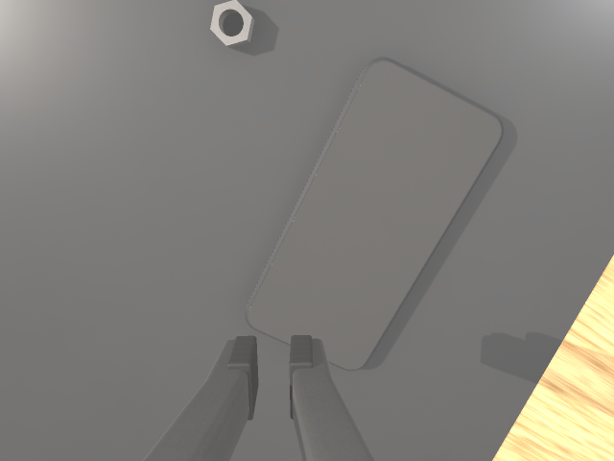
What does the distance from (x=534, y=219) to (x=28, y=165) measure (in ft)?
0.806

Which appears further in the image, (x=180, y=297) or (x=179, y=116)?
(x=180, y=297)

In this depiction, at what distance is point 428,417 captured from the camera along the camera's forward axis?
0.246 m

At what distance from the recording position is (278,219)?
0.217 meters

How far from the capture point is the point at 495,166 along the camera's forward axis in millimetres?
207

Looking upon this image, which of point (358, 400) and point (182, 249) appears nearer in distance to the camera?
point (182, 249)

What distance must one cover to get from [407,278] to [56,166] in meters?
0.178

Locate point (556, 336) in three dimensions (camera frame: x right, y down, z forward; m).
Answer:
(0.130, 0.055, 0.230)

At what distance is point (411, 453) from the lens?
253 millimetres

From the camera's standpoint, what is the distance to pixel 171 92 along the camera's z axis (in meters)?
0.201

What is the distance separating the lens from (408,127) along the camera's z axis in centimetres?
19.5

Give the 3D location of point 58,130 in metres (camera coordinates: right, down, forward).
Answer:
(-0.117, -0.047, 0.207)

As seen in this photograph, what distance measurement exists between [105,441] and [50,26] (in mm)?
221

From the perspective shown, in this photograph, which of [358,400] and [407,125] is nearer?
[407,125]

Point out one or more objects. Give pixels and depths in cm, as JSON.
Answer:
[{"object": "nut", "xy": [219, 20], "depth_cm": 18.6}]

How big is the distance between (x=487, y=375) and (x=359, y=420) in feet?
0.244

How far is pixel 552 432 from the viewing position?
247 millimetres

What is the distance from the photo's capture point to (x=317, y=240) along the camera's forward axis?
0.210 metres
